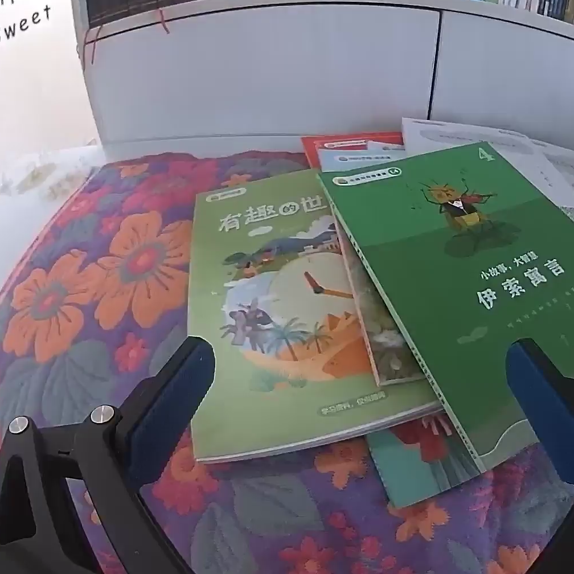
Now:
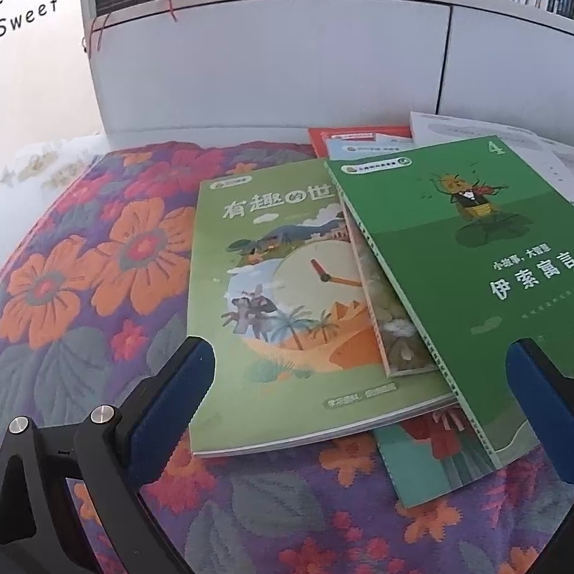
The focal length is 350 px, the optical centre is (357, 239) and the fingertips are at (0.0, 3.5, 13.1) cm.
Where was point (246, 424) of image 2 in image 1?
[245, 431]
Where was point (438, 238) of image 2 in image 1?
[427, 249]
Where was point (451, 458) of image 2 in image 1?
[439, 461]
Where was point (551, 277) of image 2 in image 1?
[538, 285]
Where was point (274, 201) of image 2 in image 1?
[268, 214]
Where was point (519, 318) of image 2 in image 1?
[505, 327]
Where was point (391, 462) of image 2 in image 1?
[382, 466]
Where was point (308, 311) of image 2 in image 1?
[302, 323]
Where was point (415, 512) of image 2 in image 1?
[406, 513]
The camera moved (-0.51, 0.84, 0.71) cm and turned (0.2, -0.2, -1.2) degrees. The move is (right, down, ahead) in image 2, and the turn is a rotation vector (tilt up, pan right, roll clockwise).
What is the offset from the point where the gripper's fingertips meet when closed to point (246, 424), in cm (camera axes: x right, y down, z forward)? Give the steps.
In image 1: (245, 431)
Lens distortion: too large to triangulate
Depth by eye ≈ 13.8 cm
Right of the camera ≈ -5.1 cm
Down from the camera ≈ 8.5 cm
From the fingertips = (right, down, depth) - fingertips = (-5.1, 8.5, 13.8) - (0.0, 3.5, 13.1) = (-5.1, 5.0, 0.7) cm
Is that point where the fingertips would close? no
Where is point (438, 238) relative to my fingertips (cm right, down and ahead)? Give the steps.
In image 1: (427, 249)
Lens distortion: small
With the camera's turn undone = (427, 249) rotated by (-0.2, 0.2, 1.2) degrees = (428, 252)
Parallax in y = 252 - 238 = 14 px
Pixels from centre = 252 - 239 = 13 px
Depth = (focal length × move down - pixels from centre × move ahead) / parallax = (350 × 0.84 - 13 × 0.71) / 14 = (294 - 9.23) / 14 = 284.77 / 14 = 20.3 cm
Right of the camera = (x - centre x) × depth / focal length = (438 - 357) × 20.3 / 350 = 4.7 cm
Down from the camera = (y - centre y) × depth / focal length = (238 - 239) × 20.3 / 350 = -0.1 cm
From the fingertips = (right, down, depth) - fingertips = (4.7, -0.1, 20.3) - (0.0, 3.5, 13.1) = (4.7, -3.6, 7.2) cm
Is that point where the fingertips would close? no
